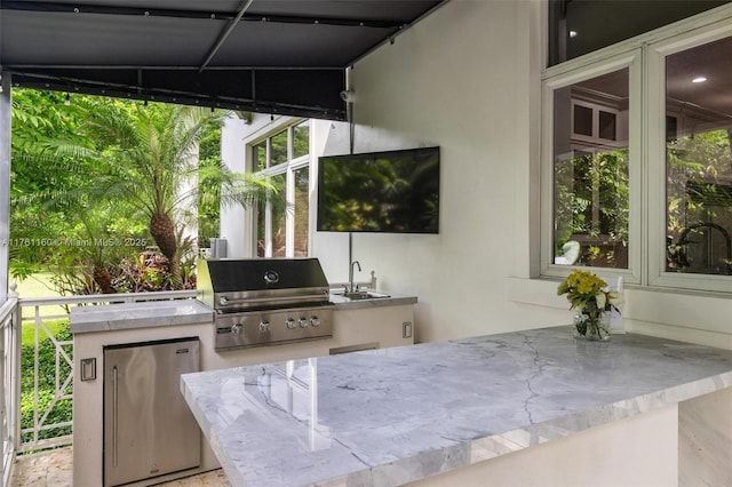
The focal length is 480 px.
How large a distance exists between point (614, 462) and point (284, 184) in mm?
5692

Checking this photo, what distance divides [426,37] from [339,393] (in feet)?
9.81

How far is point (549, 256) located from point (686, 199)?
2.39ft

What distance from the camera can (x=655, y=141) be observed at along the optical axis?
2131 mm

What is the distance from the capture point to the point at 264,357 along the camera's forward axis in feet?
9.55

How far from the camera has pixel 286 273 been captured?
305cm

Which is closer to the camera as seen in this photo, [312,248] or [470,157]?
[470,157]

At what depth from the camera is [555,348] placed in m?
1.79

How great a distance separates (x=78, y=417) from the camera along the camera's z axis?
243cm

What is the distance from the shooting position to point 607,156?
93.8 inches

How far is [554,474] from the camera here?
119 cm

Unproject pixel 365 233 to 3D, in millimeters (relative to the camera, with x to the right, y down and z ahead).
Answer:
(-5, -86, 4246)

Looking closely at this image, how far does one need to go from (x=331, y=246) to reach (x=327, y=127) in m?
1.24

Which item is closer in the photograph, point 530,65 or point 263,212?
point 530,65

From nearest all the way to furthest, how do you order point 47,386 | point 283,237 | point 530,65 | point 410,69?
point 530,65 < point 410,69 < point 47,386 < point 283,237

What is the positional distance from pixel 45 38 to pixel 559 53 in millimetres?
3063

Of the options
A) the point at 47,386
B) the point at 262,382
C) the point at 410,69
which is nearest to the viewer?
the point at 262,382

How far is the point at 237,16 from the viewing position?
295 cm

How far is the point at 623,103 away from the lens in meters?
2.30

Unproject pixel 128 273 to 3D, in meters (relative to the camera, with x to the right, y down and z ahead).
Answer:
(-2.50, 0.32, 5.07)

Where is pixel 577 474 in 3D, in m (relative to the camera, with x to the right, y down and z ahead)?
(0.54, 0.59, 1.24)

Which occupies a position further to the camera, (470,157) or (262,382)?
(470,157)

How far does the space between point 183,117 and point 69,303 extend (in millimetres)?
3704
